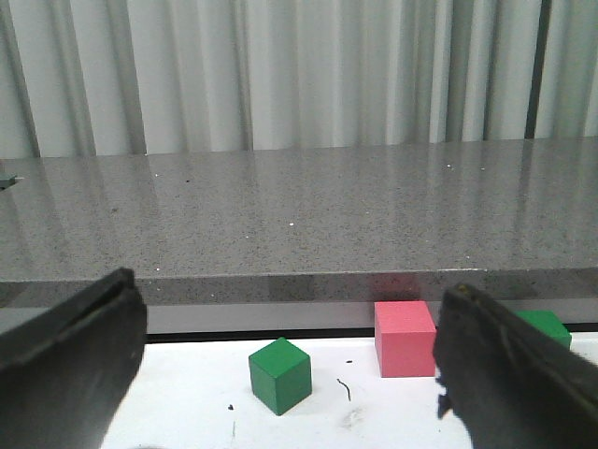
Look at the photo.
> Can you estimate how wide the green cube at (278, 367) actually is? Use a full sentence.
Edge to edge, the green cube at (278, 367) spans 74 millimeters.
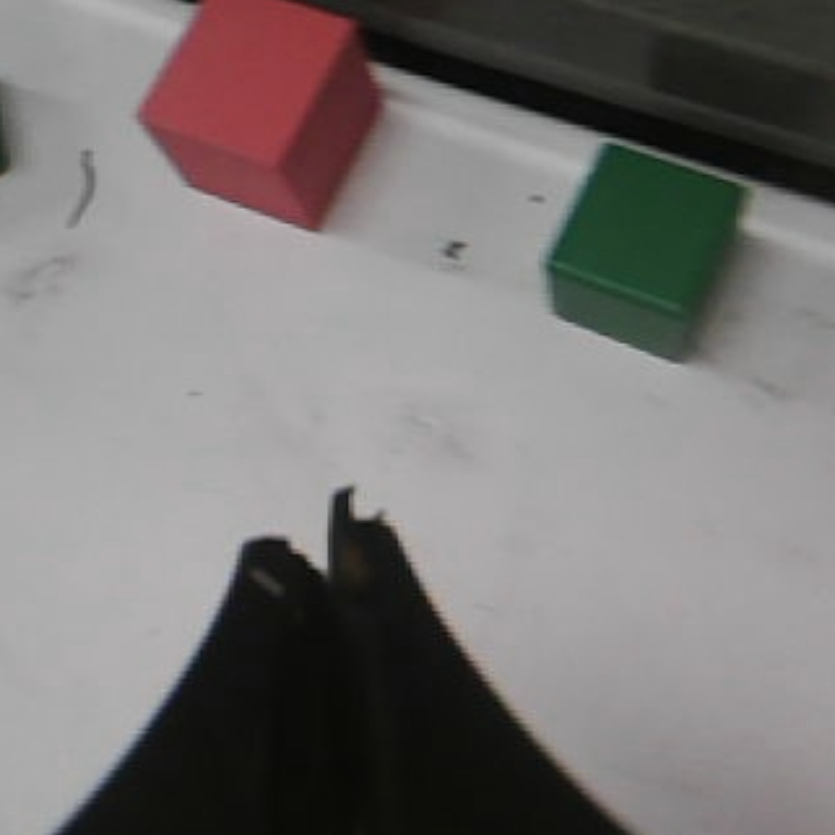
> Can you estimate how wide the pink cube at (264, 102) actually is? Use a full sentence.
Edge to edge, the pink cube at (264, 102) spans 78 millimeters.
